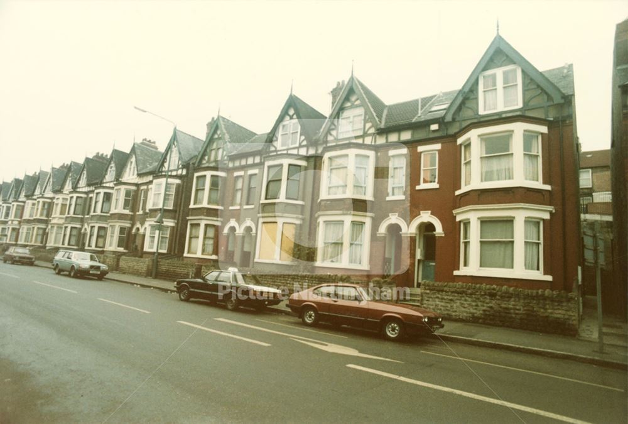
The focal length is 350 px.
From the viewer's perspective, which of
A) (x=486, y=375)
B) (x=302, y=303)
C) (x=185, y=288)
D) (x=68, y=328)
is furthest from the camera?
(x=185, y=288)

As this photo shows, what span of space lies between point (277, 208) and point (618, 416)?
17.2m

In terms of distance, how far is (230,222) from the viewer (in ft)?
80.2

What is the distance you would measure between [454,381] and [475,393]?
58 cm

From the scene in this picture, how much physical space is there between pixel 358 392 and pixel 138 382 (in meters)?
3.26

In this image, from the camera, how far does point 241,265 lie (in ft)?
77.8

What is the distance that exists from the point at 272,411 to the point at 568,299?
11171 millimetres

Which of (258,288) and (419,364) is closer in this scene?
(419,364)

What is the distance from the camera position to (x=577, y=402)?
218 inches

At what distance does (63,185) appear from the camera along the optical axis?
1736 inches

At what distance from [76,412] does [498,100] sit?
16755mm

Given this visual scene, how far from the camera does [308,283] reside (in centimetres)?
1703

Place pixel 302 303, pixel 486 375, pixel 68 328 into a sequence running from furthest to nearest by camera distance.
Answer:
pixel 302 303, pixel 68 328, pixel 486 375

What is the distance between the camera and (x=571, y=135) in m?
13.3

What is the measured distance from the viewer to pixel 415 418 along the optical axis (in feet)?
14.6

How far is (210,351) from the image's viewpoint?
702 cm

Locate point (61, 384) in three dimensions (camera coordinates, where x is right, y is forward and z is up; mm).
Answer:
(-3608, 4969, -2462)

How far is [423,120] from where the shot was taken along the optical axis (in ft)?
55.1

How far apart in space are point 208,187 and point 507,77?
773 inches

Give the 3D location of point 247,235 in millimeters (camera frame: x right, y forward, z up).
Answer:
(-4567, 23938, -1645)

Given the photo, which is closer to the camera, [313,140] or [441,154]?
[441,154]

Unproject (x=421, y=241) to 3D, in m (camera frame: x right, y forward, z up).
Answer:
(5.23, 16.86, -1.43)

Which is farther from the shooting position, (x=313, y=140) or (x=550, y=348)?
(x=313, y=140)
